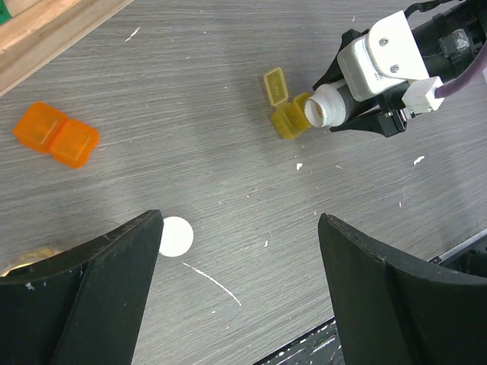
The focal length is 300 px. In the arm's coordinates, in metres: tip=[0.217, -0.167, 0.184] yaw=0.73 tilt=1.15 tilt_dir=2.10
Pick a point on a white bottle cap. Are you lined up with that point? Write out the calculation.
White bottle cap: pixel (176, 241)
Where the gripper would land if it went straight down: (173, 233)
Error right in the picture ≈ 0.005 m
Error up in the picture ≈ -0.008 m
Picture right, in the arm's axes = (cos(yaw), sin(yaw)) = (cos(0.73), sin(0.73)) = (0.745, 0.667)
Picture up, in the arm's axes = (-sin(yaw), cos(yaw)) = (-0.667, 0.745)
Move = error right · picture right + error up · picture up = 0.005 · (0.745, 0.667) + (-0.008) · (-0.667, 0.745) = (0.009, -0.003) m
New position = tip + move = (0.217, -0.167) + (0.009, -0.003) = (0.226, -0.170) m
Distance to move = √(0.009² + (-0.003)²) = 0.009 m
Lined up (within 0.02 m)? 0.009 < 0.02, so yes
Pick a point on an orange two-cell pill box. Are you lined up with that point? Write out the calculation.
Orange two-cell pill box: pixel (44, 129)
Where the gripper would land if it went straight down: (173, 233)
Error right in the picture ≈ -0.116 m
Error up in the picture ≈ 0.081 m
Picture right, in the arm's axes = (cos(yaw), sin(yaw)) = (cos(0.73), sin(0.73)) = (0.745, 0.667)
Picture up, in the arm's axes = (-sin(yaw), cos(yaw)) = (-0.667, 0.745)
Move = error right · picture right + error up · picture up = -0.116 · (0.745, 0.667) + 0.081 · (-0.667, 0.745) = (-0.140, -0.017) m
New position = tip + move = (0.217, -0.167) + (-0.140, -0.017) = (0.077, -0.184) m
Distance to move = √((-0.140)² + (-0.017)²) = 0.141 m
Lined up (within 0.02 m)? 0.141 ≥ 0.02, so no
